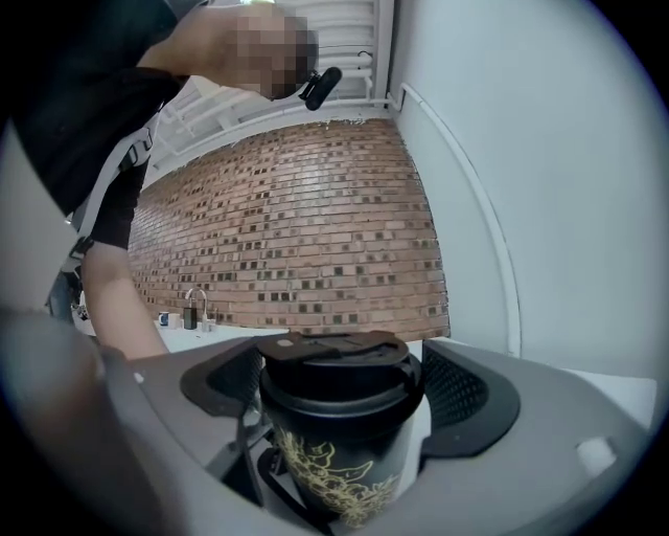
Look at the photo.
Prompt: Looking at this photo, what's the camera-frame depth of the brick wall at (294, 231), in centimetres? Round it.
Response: 86 centimeters.

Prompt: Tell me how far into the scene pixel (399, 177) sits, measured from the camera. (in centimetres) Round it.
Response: 91 centimeters.

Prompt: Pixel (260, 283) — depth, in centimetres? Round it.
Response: 81 centimeters.

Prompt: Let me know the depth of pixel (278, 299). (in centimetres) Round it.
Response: 78 centimeters.

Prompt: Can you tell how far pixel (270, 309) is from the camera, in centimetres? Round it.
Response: 78 centimeters.

